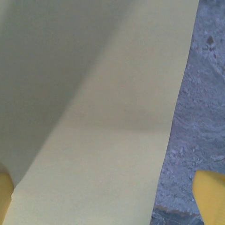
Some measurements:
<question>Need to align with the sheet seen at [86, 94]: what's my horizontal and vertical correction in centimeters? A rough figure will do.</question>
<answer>1 cm to the left, 4 cm up</answer>
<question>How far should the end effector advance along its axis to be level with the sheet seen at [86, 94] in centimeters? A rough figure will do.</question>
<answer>2 cm</answer>
